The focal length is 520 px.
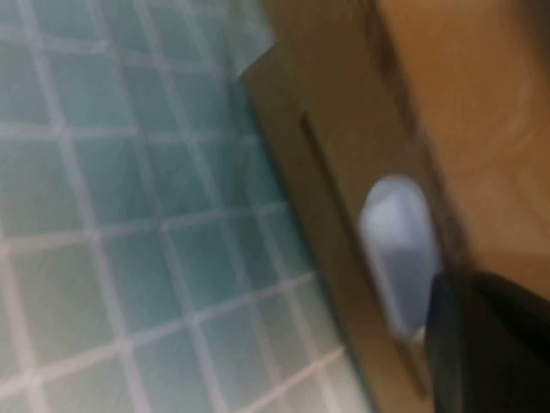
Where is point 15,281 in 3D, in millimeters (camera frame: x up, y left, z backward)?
(-27, 100, -207)

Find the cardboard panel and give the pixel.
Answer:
[344, 128]

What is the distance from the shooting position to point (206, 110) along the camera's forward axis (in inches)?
13.82

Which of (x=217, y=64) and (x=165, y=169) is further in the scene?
(x=217, y=64)

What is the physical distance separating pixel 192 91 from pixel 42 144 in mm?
128

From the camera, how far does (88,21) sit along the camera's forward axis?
30.2 centimetres

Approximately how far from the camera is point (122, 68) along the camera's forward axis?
307mm

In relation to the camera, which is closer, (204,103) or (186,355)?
(186,355)

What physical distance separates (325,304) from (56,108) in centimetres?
20.7

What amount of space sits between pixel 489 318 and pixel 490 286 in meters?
0.016

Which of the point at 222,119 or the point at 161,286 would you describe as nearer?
the point at 161,286

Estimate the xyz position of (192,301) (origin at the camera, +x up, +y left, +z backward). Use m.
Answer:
(-0.046, 0.039, -0.270)

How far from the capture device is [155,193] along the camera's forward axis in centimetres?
28.4

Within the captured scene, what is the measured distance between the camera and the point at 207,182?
0.320 m

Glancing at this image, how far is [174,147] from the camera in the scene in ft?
1.021

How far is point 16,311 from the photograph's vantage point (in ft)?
0.664

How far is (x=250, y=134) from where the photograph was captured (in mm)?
375

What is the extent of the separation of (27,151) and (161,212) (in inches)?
2.88
